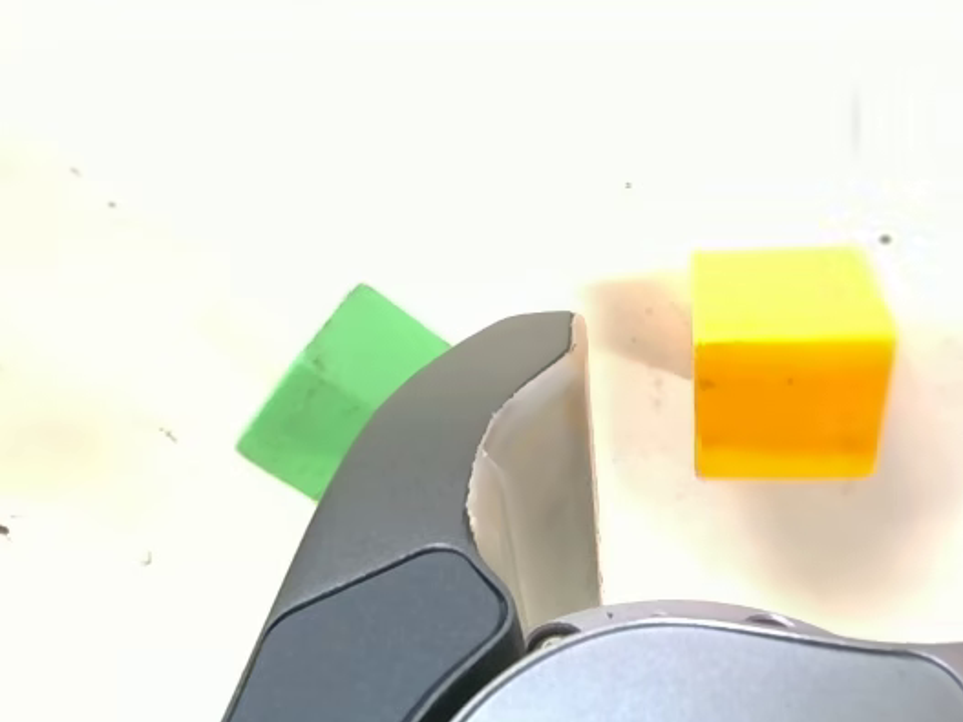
> If the yellow cube at (793, 322) is towed to the left on screen, is it being pulled toward the green cube at (371, 348)?
Yes
> If the image were flipped so that up becomes down, which side of the yellow cube at (793, 322) would the green cube at (371, 348) be on, left or right?
Left
